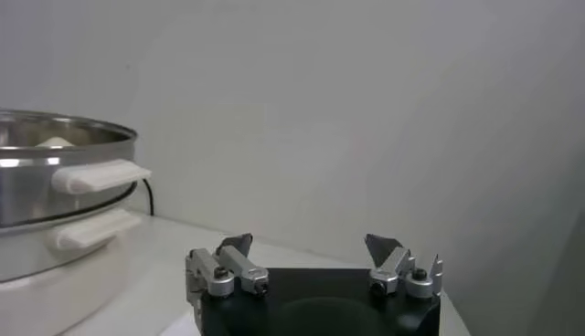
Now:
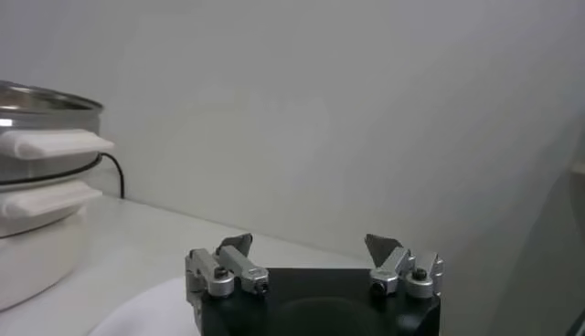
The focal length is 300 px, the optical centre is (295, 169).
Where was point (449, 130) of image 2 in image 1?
[476, 137]
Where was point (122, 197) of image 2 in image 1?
[152, 214]
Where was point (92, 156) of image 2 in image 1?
[130, 183]
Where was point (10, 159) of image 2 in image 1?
[61, 194]
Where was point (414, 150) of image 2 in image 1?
[441, 159]
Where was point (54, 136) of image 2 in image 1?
[99, 170]
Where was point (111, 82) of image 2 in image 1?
[139, 104]
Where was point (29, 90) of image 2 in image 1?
[69, 120]
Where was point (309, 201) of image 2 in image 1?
[335, 213]
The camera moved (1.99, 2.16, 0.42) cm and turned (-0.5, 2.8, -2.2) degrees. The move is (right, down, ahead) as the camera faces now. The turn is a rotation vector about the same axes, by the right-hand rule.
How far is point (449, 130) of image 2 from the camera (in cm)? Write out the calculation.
Same point in image 1: (476, 137)
Lens distortion: small
Without the rotation = (476, 137) rotated by (0.5, -2.8, 2.2) degrees = (458, 142)
Parallax in y = 142 − 130 = 12 px
Pixels from centre = 142 − 169 = -27 px
Depth = (focal length × move down − pixels from centre × move ahead) / parallax = (300 × 2.16 − (-27) × 0.42) / 12 = (648 − (-11.34)) / 12 = 659.34 / 12 = 54.9 cm
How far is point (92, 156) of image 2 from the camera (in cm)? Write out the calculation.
Same point in image 1: (130, 183)
Lens distortion: small
Without the rotation = (130, 183) rotated by (0.5, -2.8, 2.2) degrees = (110, 174)
Parallax in x = 110 − 92 = 18 px
Pixels from centre = 110 − 295 = -185 px
Depth = (focal length × move right − pixels from centre × move ahead) / parallax = (300 × 1.99 − (-185) × 0.42) / 18 = (597 − (-77.7)) / 18 = 674.7 / 18 = 37.5 cm
